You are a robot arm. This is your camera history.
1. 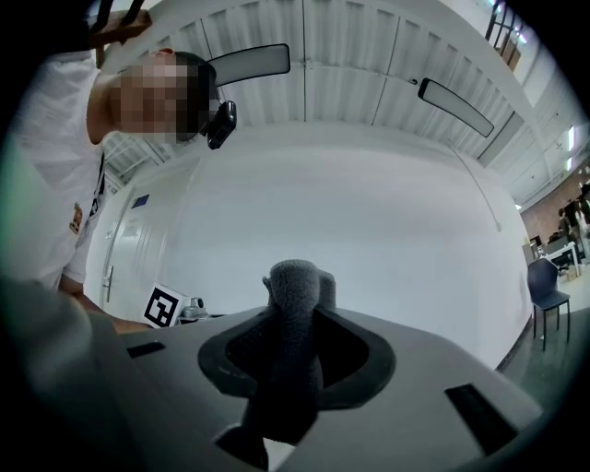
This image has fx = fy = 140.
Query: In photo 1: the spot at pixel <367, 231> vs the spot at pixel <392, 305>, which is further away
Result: spot at pixel <367, 231>
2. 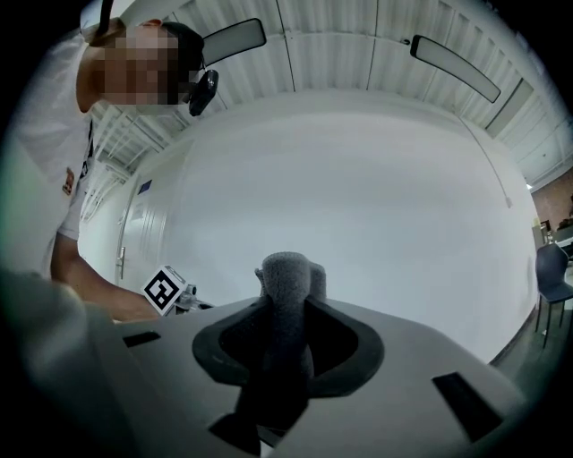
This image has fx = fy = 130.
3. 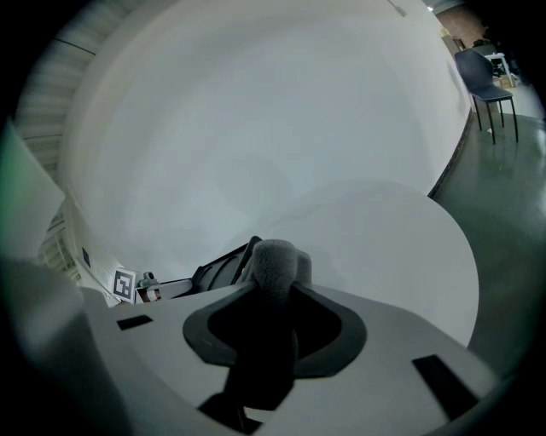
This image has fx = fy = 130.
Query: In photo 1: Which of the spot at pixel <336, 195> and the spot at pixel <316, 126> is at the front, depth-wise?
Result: spot at pixel <336, 195>
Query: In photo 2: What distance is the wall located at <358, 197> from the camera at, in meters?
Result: 0.588
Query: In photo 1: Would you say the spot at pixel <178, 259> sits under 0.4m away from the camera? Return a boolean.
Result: False
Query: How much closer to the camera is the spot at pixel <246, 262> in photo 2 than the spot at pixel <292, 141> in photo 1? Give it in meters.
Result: 0.405
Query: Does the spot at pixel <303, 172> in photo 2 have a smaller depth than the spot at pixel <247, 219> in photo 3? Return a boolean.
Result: False
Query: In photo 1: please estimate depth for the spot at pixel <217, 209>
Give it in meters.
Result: 0.752
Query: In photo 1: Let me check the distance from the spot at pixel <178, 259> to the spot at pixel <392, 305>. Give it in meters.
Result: 1.136
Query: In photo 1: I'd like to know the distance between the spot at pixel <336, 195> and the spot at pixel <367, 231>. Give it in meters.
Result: 0.265
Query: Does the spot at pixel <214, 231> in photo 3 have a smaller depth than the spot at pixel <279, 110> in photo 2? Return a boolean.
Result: True
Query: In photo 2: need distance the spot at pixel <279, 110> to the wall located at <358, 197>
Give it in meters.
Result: 0.920
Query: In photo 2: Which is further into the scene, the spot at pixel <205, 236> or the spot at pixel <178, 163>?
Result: spot at pixel <178, 163>
